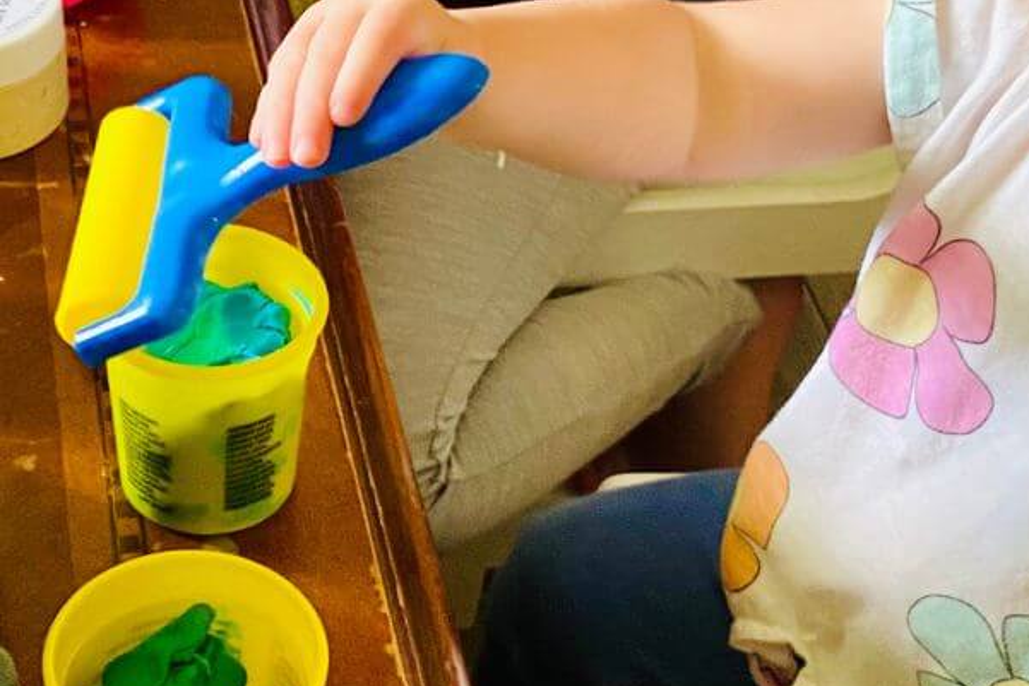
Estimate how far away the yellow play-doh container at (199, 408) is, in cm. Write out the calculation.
Edge pixels: (240, 225), (181, 535)
Actual size ~ 10.2 cm
Size in pixels = sqrt((240 - 181)**2 + (535 - 225)**2) = 316 px
Focal length ~ 1660 px
Depth = focal length * actual size / size in pixels = 1660 * 10.2 / 316 = 53.6 cm
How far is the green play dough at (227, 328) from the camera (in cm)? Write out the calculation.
Edge pixels: (157, 340), (283, 347)
Actual size ~ 4.2 cm
Size in pixels = sqrt((283 - 157)**2 + (347 - 340)**2) = 126 px
Depth = focal length * actual size / size in pixels = 1660 * 4.2 / 126 = 55.3 cm
